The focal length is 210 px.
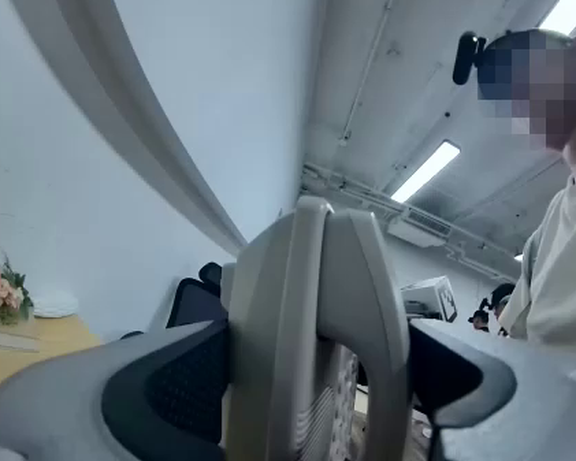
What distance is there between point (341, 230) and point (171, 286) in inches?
57.94

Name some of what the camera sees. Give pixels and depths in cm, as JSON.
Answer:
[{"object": "handset", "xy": [387, 380], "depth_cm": 7.1}]

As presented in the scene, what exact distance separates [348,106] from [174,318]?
8.256ft

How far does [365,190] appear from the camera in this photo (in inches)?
123.22

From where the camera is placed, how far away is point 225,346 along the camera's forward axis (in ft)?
0.344

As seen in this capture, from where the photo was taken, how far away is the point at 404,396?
6.8 centimetres

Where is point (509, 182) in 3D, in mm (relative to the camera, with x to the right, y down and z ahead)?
(2866, -623, 1724)

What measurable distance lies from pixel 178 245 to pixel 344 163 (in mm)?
2460

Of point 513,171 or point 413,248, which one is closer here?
point 513,171

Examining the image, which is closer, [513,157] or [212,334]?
[212,334]

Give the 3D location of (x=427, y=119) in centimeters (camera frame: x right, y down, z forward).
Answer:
(147.9, -122.7, 174.5)

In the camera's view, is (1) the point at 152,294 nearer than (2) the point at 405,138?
Yes

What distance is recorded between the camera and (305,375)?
0.267 ft

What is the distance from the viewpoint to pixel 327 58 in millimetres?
1632

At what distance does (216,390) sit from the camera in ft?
0.314

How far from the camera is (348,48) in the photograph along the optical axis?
146.5 cm

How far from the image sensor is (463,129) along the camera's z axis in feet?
5.251

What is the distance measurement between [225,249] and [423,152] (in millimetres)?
2551
